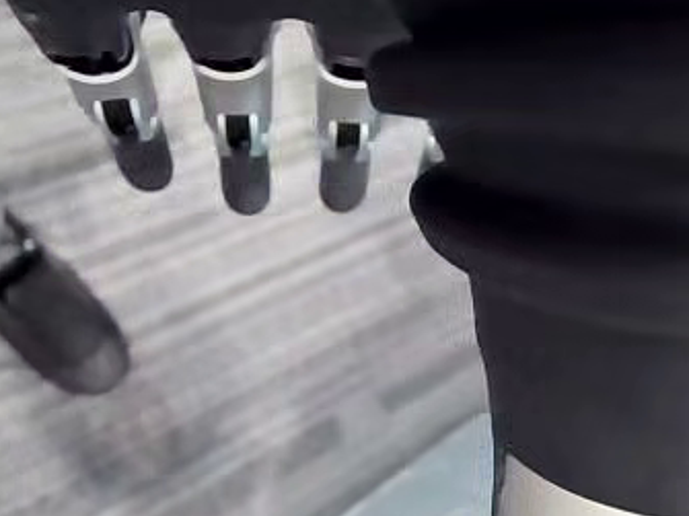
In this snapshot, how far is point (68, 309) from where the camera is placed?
45.4 centimetres

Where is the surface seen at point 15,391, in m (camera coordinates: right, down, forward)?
(-0.257, 0.104, 0.460)

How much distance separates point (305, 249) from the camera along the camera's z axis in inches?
23.50

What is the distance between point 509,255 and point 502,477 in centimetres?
3.6

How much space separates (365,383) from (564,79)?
1.866 feet

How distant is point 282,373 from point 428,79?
1.706 ft

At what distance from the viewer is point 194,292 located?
1.771 ft

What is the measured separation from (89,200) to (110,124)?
0.384m

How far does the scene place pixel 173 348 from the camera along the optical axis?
523 millimetres

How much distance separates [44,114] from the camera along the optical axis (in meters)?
0.504

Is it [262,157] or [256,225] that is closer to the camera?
[262,157]

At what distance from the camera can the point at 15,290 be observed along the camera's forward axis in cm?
43.4

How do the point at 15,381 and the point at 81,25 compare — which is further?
the point at 15,381

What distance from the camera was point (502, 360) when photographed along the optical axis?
0.077m

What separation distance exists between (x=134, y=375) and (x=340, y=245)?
0.233m

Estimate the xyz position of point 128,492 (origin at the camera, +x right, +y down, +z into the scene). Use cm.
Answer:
(-17.9, 19.4, 48.6)

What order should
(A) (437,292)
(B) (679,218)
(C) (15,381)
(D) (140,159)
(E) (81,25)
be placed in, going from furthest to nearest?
(A) (437,292) → (C) (15,381) → (D) (140,159) → (E) (81,25) → (B) (679,218)

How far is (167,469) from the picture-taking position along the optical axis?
1.656 ft

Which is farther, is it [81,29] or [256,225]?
[256,225]

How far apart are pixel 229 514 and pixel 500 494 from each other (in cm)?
49.4

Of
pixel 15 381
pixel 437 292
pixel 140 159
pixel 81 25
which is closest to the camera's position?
pixel 81 25

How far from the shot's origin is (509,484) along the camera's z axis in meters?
0.082

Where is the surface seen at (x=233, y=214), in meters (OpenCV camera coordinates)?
(-0.102, -0.038, 0.568)
